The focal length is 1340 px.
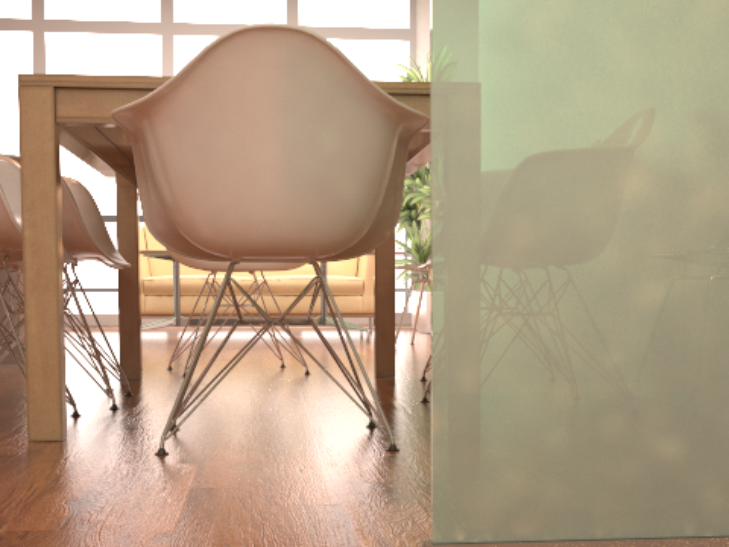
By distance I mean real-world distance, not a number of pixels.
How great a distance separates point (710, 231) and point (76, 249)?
257 centimetres

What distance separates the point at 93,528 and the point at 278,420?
157 cm

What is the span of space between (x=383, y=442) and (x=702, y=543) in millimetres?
1360

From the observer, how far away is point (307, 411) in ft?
12.3

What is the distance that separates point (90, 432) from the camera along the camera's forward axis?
3226mm

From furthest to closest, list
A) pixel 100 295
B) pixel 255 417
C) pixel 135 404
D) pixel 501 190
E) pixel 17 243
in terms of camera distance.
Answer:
pixel 100 295
pixel 135 404
pixel 255 417
pixel 17 243
pixel 501 190

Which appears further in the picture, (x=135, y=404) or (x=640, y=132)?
(x=135, y=404)

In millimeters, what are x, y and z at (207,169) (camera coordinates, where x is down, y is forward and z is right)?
(-210, 2808, -320)

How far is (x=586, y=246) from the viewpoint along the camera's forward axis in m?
1.66

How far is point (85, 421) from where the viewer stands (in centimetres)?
348

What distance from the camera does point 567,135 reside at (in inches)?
65.5

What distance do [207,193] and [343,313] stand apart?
265 inches

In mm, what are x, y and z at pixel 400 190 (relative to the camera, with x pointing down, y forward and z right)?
(-195, 3231, 87)

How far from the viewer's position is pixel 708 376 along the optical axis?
5.50ft

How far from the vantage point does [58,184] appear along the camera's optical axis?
10.1 feet

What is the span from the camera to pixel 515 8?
166cm

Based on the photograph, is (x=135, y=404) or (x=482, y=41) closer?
(x=482, y=41)

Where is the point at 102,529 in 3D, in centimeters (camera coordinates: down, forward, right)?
(37, 192, -38)

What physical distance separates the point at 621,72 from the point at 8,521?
109cm

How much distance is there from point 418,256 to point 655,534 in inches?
349

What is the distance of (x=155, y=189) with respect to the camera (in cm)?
315

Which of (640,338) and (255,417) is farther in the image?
(255,417)

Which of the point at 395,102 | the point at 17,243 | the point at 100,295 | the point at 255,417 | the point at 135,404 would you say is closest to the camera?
the point at 395,102
